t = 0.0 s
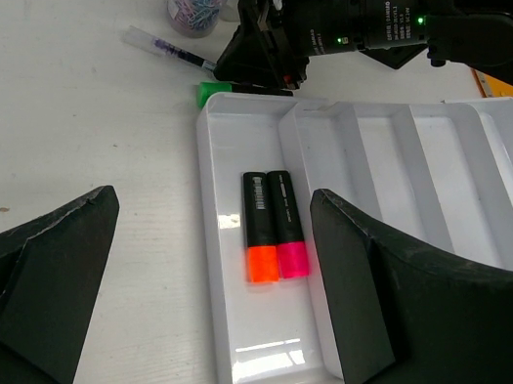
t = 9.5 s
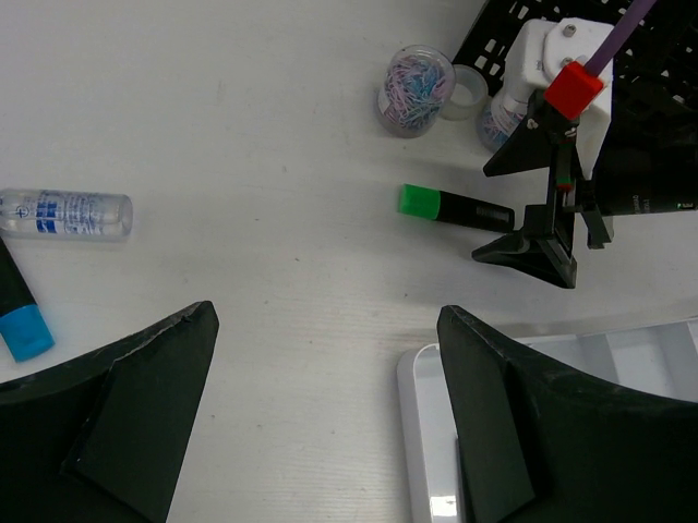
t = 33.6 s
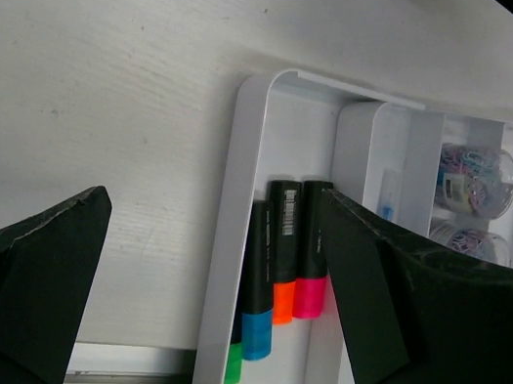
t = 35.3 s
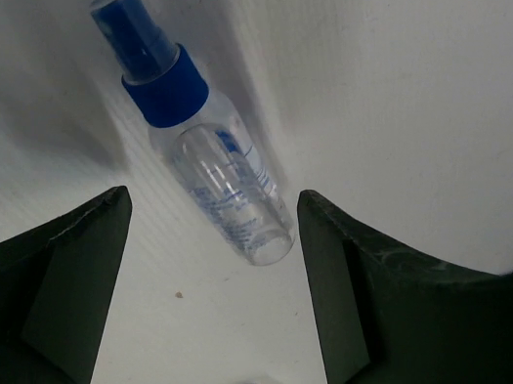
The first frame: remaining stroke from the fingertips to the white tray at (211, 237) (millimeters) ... 77
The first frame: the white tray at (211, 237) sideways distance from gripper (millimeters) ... left by 8
